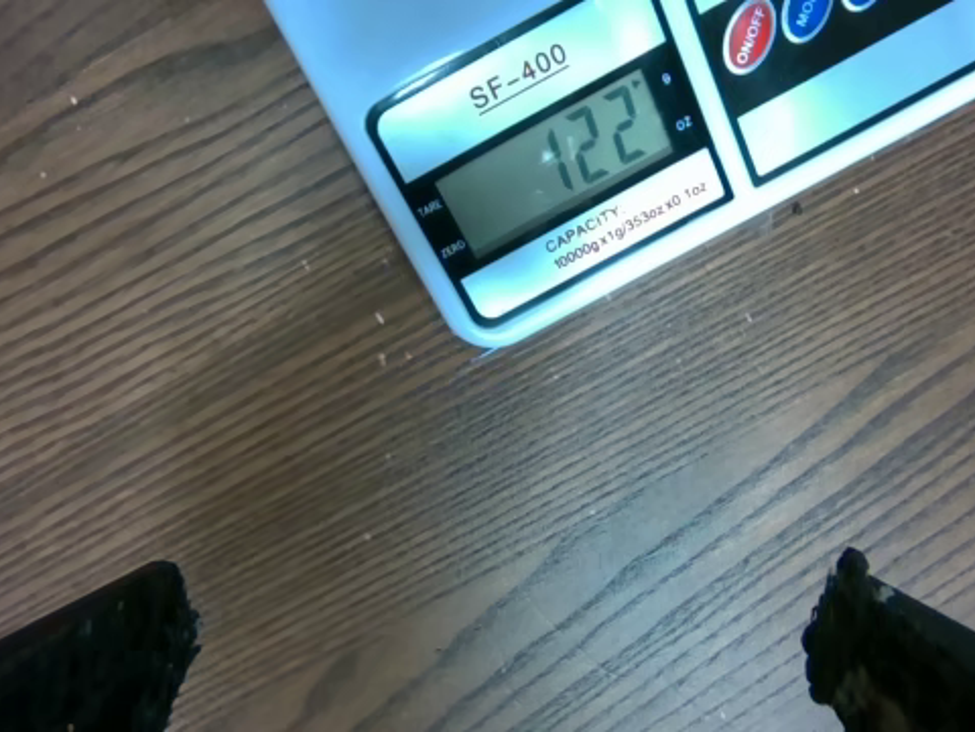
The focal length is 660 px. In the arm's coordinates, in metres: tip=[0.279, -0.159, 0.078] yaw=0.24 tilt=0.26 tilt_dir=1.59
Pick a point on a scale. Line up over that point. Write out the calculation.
Scale: pixel (575, 133)
Where the gripper would land: (494, 427)
Gap right in the image ≈ 0.017 m
Gap up in the image ≈ 0.074 m
Image right, in the arm's axes = (cos(yaw), sin(yaw)) = (cos(0.24), sin(0.24)) = (0.971, 0.238)
Image up, in the arm's axes = (-sin(yaw), cos(yaw)) = (-0.238, 0.971)
Move = gap right · image right + gap up · image up = 0.017 · (0.971, 0.238) + 0.074 · (-0.238, 0.971) = (-0.001, 0.076) m
New position = tip + move = (0.279, -0.159) + (-0.001, 0.076) = (0.278, -0.083) m
Length of the move = √((-0.001)² + 0.076²) = 0.076 m
Lined up already (within 0.02 m)? 0.076 ≥ 0.02, so no
